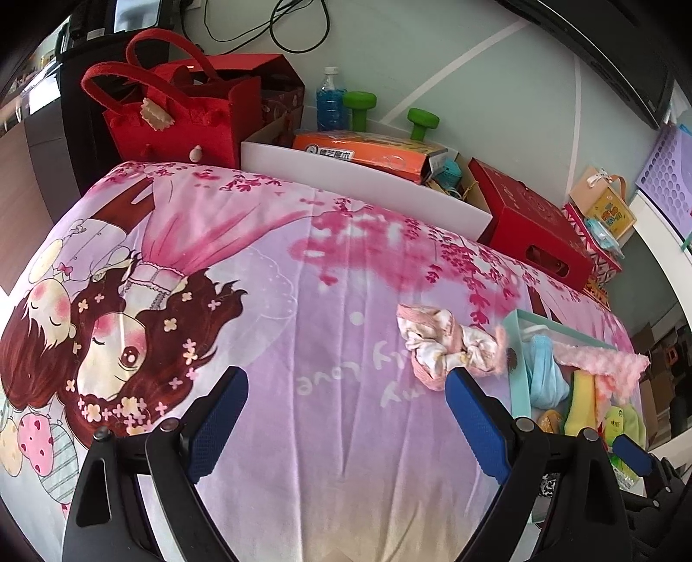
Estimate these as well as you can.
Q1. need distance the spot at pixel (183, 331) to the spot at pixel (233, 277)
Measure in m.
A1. About 0.070 m.

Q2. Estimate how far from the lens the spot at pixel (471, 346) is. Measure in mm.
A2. Roughly 202 mm.

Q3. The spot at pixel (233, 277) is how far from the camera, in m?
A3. 0.232 m.

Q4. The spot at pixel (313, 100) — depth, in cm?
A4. Somewhere near 51.5 cm.

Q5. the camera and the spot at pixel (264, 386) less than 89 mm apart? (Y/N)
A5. N

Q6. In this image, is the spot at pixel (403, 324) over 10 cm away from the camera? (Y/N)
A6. Y

